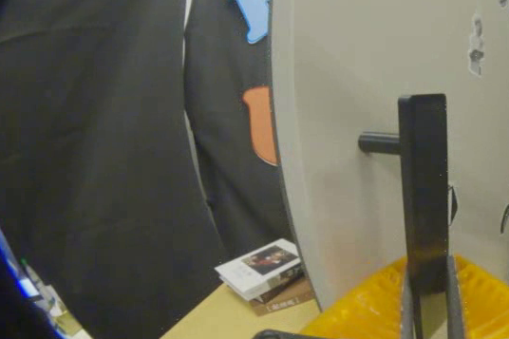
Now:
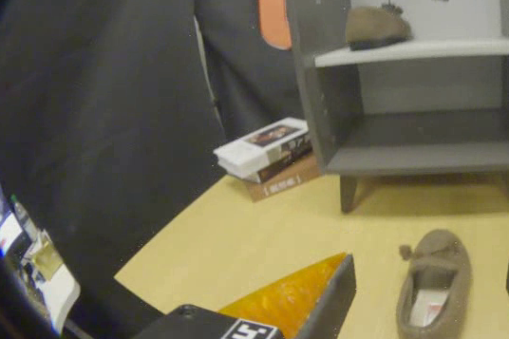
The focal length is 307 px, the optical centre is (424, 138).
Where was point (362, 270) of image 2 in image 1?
out of view
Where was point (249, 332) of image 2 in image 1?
on the gripper
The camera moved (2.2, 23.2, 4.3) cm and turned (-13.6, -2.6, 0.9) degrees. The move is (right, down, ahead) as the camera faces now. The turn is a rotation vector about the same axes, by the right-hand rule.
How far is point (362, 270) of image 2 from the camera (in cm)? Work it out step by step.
Match in image 1: out of view, so can't triangulate
Depth ≈ 44.4 cm
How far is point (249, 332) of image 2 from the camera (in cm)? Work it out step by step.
Match in image 1: it moves with the camera, so can't triangulate
Depth ≈ 6.0 cm
